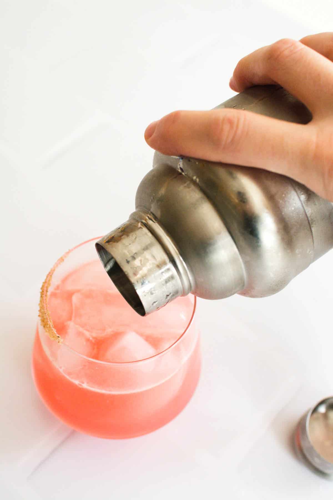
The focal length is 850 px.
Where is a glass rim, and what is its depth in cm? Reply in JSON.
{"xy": [56, 336], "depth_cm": 42.7}
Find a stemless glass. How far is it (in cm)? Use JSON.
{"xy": [106, 380], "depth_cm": 43.3}
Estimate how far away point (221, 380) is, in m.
0.50
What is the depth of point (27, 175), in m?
0.57
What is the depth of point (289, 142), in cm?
37.3
